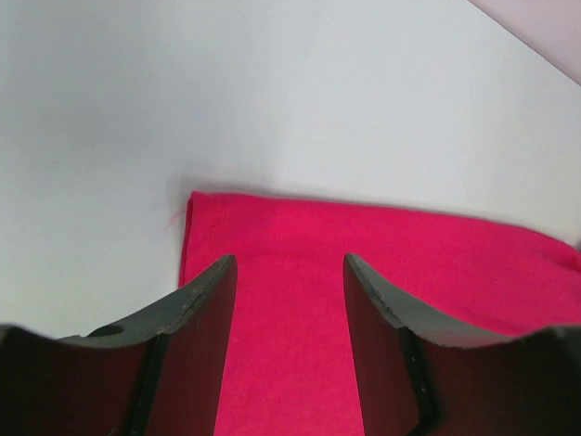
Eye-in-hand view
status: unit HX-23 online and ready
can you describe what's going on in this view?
a bright pinkish-red piece of fabric is lying on a plain, pale surface. two dark gripper fingers reach in from the bottom of the view, spread apart over the fabric.
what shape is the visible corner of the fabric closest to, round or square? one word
square
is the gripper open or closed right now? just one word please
open
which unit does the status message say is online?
unit HX-23
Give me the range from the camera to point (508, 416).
4.4 cm
